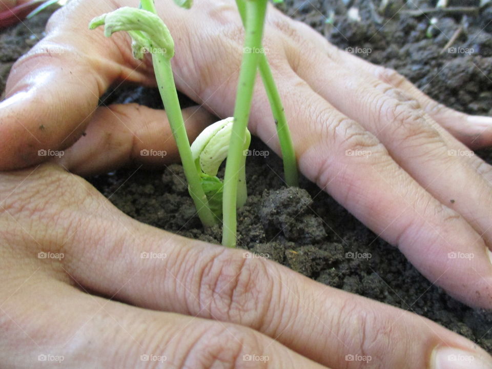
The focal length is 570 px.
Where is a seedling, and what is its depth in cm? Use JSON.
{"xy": [212, 160], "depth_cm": 17.5}
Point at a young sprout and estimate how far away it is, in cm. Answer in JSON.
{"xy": [161, 58], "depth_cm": 15.9}
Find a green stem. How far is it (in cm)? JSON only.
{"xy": [181, 135], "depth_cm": 16.8}
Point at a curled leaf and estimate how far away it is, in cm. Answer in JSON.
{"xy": [138, 30], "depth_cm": 15.2}
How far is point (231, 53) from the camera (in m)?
0.225
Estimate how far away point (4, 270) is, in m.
0.157
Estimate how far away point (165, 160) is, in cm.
21.6
